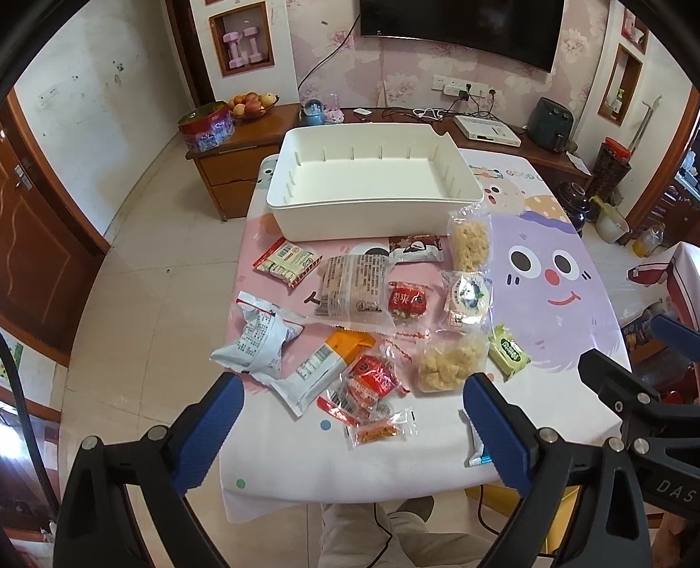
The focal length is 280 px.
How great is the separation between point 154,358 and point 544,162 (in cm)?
220.0

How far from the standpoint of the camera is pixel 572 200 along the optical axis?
1.068m

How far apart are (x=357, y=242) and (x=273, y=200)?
14.5cm

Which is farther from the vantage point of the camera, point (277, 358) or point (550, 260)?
point (550, 260)

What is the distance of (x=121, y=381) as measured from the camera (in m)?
0.939

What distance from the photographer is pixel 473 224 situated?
1.155ft

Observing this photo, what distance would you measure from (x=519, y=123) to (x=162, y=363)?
2.386 meters

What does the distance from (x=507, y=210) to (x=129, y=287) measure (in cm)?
176.0

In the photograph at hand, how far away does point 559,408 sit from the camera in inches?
10.70

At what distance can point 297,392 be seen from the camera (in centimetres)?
29.5

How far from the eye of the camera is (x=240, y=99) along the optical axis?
104.6cm

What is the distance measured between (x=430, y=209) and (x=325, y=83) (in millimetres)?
1343

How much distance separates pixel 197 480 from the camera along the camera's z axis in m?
0.062

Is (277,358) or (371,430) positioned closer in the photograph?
(371,430)

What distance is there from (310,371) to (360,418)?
0.079 meters

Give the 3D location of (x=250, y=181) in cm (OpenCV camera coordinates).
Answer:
(-47.5, -49.8, 121.0)

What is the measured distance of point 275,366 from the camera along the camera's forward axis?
0.299 m

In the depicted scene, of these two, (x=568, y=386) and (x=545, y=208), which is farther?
(x=545, y=208)

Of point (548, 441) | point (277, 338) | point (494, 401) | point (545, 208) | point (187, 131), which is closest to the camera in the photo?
point (548, 441)

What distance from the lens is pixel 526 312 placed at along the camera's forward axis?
1.156 feet

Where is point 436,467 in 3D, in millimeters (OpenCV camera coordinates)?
(99, 209, 256)

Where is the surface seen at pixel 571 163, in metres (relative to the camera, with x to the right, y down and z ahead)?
(1.334, -0.757, 1.157)

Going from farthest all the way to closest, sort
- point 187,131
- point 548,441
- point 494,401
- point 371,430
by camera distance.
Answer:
point 187,131 > point 371,430 > point 494,401 > point 548,441
